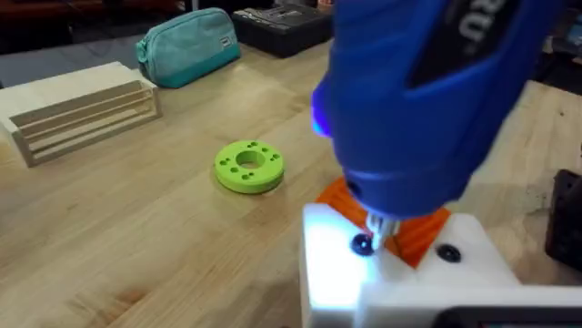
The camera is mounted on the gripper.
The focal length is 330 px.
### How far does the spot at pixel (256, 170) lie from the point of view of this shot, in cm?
About 40.6 cm

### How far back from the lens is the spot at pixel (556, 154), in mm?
About 550 mm

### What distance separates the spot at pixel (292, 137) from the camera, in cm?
About 50.8 cm

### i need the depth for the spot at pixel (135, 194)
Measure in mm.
About 385 mm

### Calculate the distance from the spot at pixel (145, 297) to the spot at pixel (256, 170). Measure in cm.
About 18.1 cm

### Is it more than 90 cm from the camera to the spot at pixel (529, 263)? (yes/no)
No

